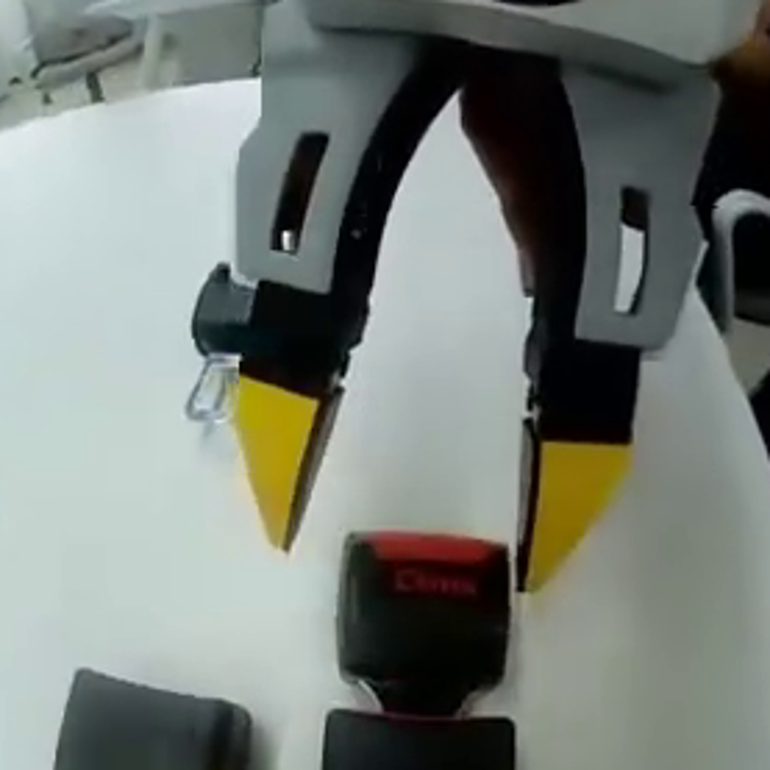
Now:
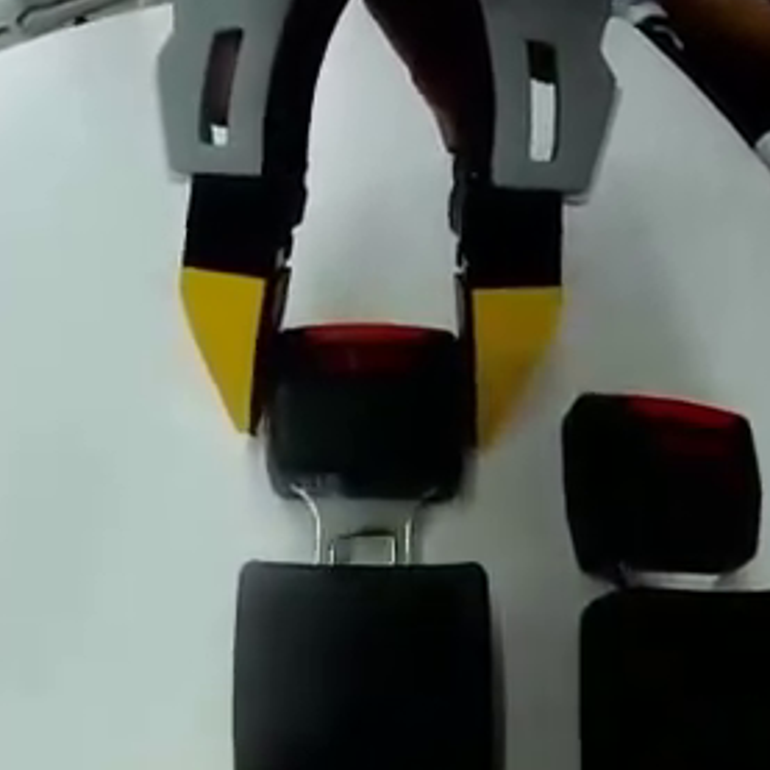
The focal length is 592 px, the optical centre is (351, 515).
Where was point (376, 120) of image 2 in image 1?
hidden
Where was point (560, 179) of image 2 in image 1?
moved
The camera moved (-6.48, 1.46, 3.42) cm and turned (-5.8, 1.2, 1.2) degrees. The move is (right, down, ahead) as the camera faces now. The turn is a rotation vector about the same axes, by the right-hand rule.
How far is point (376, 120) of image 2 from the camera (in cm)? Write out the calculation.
Match in image 1: hidden, so can't triangulate
Depth ≈ 23.3 cm
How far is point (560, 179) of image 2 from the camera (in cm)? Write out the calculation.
Match in image 1: it moved, so can't triangulate
Depth ≈ 10.9 cm
